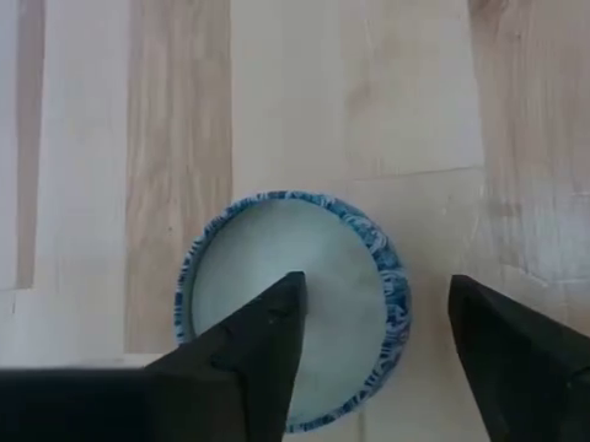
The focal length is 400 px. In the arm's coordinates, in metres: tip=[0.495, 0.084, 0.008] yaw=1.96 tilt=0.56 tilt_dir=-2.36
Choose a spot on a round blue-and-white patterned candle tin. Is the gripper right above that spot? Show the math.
Round blue-and-white patterned candle tin: pixel (284, 232)
Where the gripper would land: (378, 291)
Error right in the picture ≈ -0.025 m
Error up in the picture ≈ 0.017 m
Picture right, in the arm's axes = (cos(yaw), sin(yaw)) = (cos(1.96), sin(1.96)) = (-0.379, 0.925)
Picture up, in the arm's axes = (-sin(yaw), cos(yaw)) = (-0.925, -0.379)
Move = error right × picture right + error up × picture up = -0.025 × (-0.379, 0.925) + 0.017 × (-0.925, -0.379) = (-0.006, -0.030) m
Goal = tip + move = (0.495, 0.084) + (-0.006, -0.030) = (0.489, 0.054) m
Distance to move = √((-0.006)² + (-0.030)²) = 0.031 m
Lined up (within 0.02 m)? 0.031 ≥ 0.02, so no
